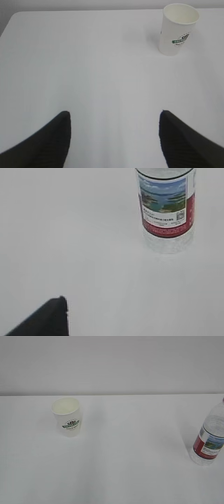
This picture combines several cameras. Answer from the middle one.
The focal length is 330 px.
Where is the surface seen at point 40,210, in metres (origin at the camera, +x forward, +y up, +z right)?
(0.478, 0.059, -0.099)

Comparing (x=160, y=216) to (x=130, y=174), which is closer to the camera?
(x=160, y=216)

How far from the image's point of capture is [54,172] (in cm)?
52.1

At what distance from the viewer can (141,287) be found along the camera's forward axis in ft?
1.247

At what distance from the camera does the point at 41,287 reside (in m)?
0.402

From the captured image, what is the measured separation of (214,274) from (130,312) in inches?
4.18

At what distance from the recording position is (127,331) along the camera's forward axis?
13.88 inches

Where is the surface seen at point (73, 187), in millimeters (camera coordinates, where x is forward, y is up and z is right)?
(495, 94, -55)

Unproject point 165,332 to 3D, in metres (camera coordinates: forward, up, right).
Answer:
(0.345, -0.084, 0.056)

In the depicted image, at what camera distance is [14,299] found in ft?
1.307

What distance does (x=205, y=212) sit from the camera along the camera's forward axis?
431 millimetres

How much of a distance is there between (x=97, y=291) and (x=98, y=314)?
0.091 feet

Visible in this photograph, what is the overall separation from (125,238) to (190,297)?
0.117 m

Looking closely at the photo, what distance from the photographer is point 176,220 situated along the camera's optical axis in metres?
0.353

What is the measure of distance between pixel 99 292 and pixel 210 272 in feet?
0.430

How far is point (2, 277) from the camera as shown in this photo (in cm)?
42.0

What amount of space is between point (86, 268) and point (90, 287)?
28 millimetres

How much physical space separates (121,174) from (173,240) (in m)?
0.166

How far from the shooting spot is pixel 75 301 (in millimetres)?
384

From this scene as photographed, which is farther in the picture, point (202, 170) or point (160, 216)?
point (202, 170)
